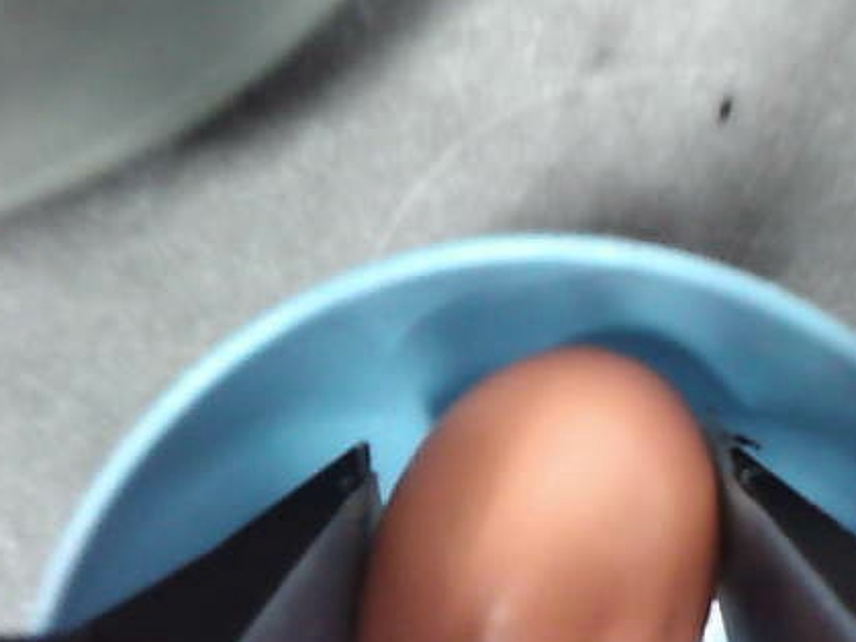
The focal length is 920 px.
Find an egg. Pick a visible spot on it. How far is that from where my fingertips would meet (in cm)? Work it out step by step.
Where the fingertips would meet: pixel (542, 467), depth: about 13.4 cm
Egg: pixel (542, 563), depth: about 10.0 cm
Ahead = object depth - fingertip depth = 10.0 - 13.4 = -3.4 cm
Right of the fingertips: about 0.0 cm
Down from the fingertips: about 0.4 cm
Straight-line distance = sqrt(ahead^2 + right^2 + down^2) = sqrt((-3.4)^2 + 0.0^2 + 0.4^2) = 3.4 cm
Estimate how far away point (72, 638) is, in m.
0.063
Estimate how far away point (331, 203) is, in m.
0.166
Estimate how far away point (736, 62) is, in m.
0.166
